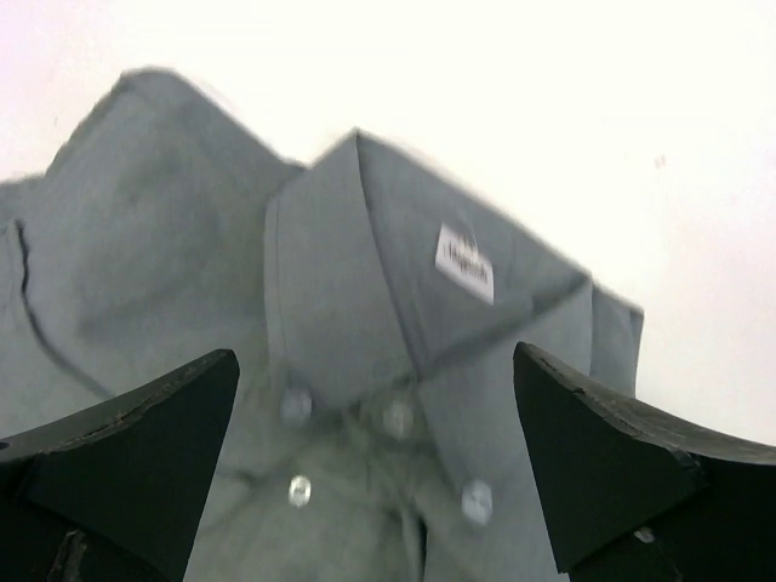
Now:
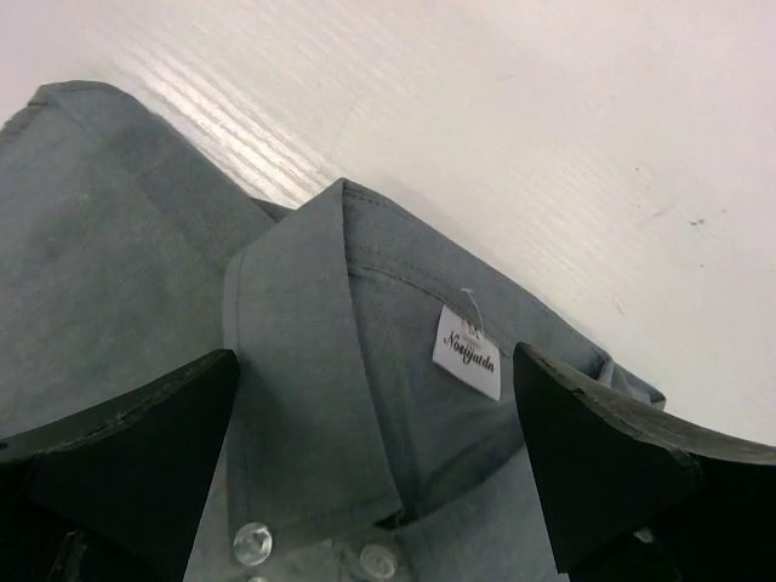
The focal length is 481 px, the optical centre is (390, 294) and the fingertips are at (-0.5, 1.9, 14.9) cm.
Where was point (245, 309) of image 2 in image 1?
[282, 243]
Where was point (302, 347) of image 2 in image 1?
[330, 267]
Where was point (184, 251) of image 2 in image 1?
[233, 197]
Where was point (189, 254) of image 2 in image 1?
[237, 199]
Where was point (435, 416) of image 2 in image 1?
[439, 309]
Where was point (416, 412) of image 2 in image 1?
[423, 306]
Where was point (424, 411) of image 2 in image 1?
[430, 305]
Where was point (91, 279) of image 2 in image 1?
[162, 219]
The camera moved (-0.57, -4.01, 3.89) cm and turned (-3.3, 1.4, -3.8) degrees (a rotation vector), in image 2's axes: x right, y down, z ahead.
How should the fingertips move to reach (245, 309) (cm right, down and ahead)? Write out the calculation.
In image 1: (282, 243)
Lens distortion: small
Without the rotation = (282, 243) rotated by (3.3, -1.4, 3.8) degrees = (273, 207)
Disparity in y = 207 - 309 = -102 px
Pixels from centre = 207 - 294 = -87 px
Depth = (focal length * move down - pixels from centre * move ahead) / disparity = (481 * (-4.01) - (-87) * 3.89) / (-102) = (-1928.81 - (-338.43)) / (-102) = -1590.38 / (-102) = 15.6 cm
Right of the camera = (x - centre x) * depth / focal length = (245 - 390) * 15.6 / 481 = -4.7 cm
Down from the camera = (y - centre y) * depth / focal length = (309 - 294) * 15.6 / 481 = 0.5 cm
From the fingertips = (right, down, depth) - fingertips = (-4.7, 0.5, 15.6) - (-0.5, 1.9, 14.9) = (-4.2, -1.4, 0.7) cm
Between the fingers? no
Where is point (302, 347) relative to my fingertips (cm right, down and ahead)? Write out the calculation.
In image 1: (330, 267)
Lens distortion: small
Without the rotation = (330, 267) rotated by (3.3, -1.4, 3.8) degrees = (321, 235)
Disparity in y = 235 - 347 = -112 px
Pixels from centre = 235 - 294 = -59 px
Depth = (focal length * move down - pixels from centre * move ahead) / disparity = (481 * (-4.01) - (-59) * 3.89) / (-112) = (-1928.81 - (-229.51)) / (-112) = -1699.3 / (-112) = 15.2 cm
Right of the camera = (x - centre x) * depth / focal length = (302 - 390) * 15.2 / 481 = -2.8 cm
Down from the camera = (y - centre y) * depth / focal length = (347 - 294) * 15.2 / 481 = 1.7 cm
From the fingertips = (right, down, depth) - fingertips = (-2.8, 1.7, 15.2) - (-0.5, 1.9, 14.9) = (-2.3, -0.2, 0.3) cm
Between the fingers? maybe
